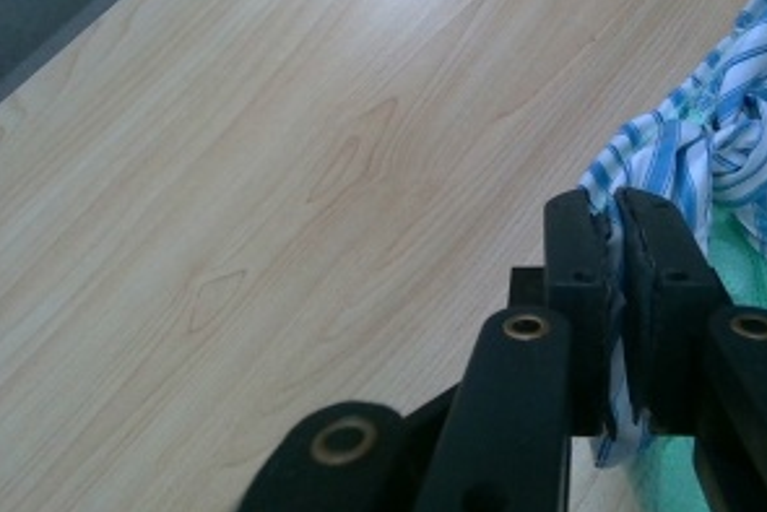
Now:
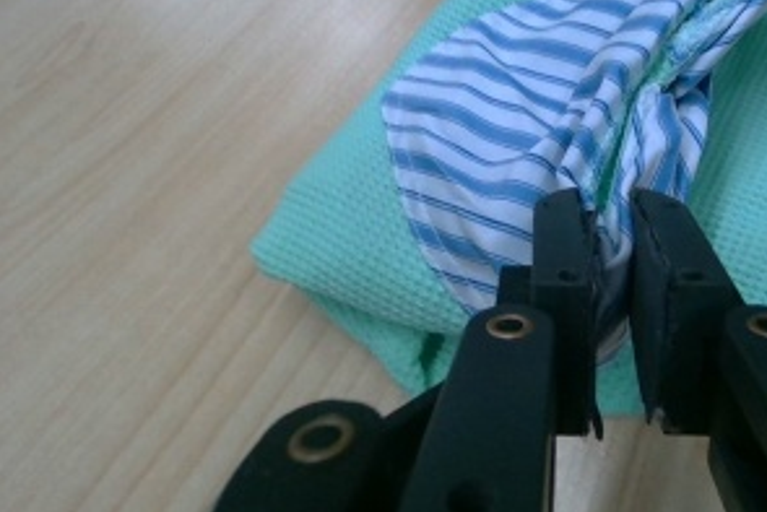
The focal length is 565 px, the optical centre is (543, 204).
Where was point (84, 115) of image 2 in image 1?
[379, 244]
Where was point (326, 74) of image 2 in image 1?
hidden
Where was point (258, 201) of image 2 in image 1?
hidden
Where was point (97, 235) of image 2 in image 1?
[417, 377]
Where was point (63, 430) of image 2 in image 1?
out of view
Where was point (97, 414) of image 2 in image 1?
out of view
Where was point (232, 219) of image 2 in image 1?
hidden
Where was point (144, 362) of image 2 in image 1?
out of view
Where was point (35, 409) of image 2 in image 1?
out of view
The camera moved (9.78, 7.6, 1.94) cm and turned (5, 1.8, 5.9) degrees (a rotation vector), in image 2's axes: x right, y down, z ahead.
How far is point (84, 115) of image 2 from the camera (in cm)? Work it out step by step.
Match in image 1: (379, 244)
Lens distortion: small
Without the rotation = (379, 244) rotated by (-5, -1.8, -5.9) degrees = (365, 313)
Parallax in x = 365 - 84 = 281 px
Pixels from centre = 365 - 543 = -178 px
Depth = (focal length * move right - pixels from centre * move ahead) / parallax = (565 * 9.78 - (-178) * 1.94) / 281 = (5525.7 - (-345.32)) / 281 = 5871.02 / 281 = 20.9 cm
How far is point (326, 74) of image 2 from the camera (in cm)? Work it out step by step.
Match in image 1: hidden, so can't triangulate
Depth ~ 19.8 cm
